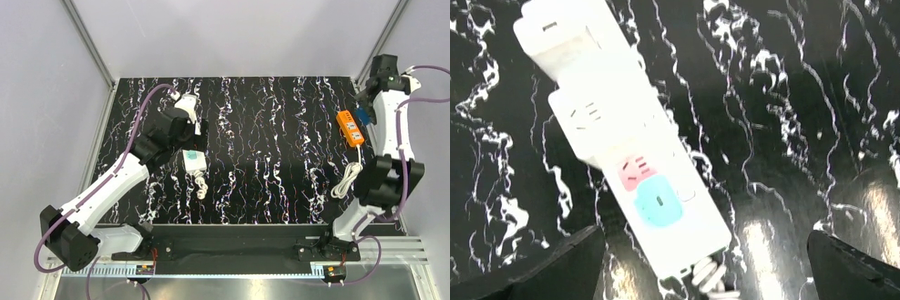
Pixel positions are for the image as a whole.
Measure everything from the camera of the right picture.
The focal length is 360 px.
How far does the hand have to reach forward to get level with the white strip @ [626, 145]?
[A] 0.139 meters [B] 0.246 meters
[A]
Which way is the white strip @ [626, 145] from the gripper, left or right?
[A] right [B] left
[B]
